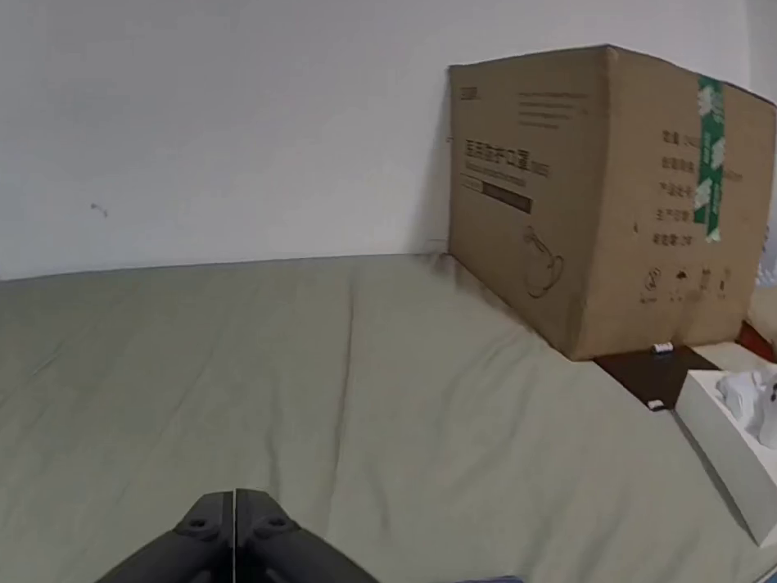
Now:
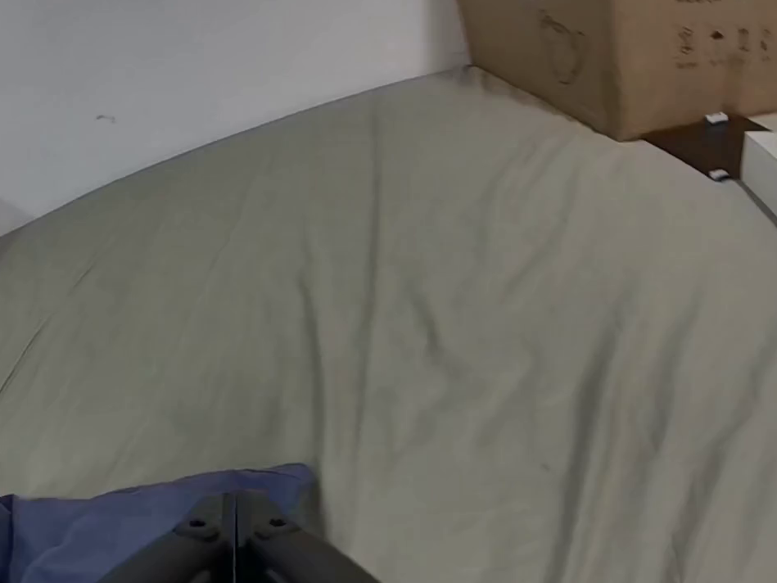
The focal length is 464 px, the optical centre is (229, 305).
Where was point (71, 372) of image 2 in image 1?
[24, 464]
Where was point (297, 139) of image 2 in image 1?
[277, 288]
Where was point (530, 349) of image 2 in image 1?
[468, 543]
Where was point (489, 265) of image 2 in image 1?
[441, 461]
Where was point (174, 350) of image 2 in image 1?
[136, 475]
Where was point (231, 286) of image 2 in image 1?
[199, 426]
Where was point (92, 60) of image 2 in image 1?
[106, 148]
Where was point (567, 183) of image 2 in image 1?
[520, 394]
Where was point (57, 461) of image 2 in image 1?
[1, 554]
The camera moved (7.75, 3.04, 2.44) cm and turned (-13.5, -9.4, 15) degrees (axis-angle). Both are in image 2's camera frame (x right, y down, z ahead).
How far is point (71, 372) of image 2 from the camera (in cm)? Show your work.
In image 1: (24, 464)
Lens distortion: too large to triangulate
Depth by eye ≈ 55.2 cm
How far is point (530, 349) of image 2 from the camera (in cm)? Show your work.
In image 1: (468, 543)
Lens distortion: too large to triangulate
Depth by eye ≈ 32.6 cm
